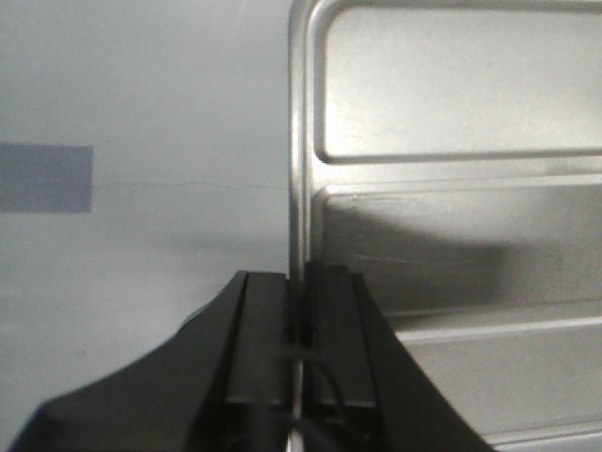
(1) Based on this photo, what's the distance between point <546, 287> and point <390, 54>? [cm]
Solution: 8.4 cm
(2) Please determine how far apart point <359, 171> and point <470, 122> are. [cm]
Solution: 3.4 cm
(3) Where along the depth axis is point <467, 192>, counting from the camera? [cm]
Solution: 13.1 cm
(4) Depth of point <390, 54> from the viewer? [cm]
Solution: 12.2 cm
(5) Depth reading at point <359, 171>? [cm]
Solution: 12.4 cm
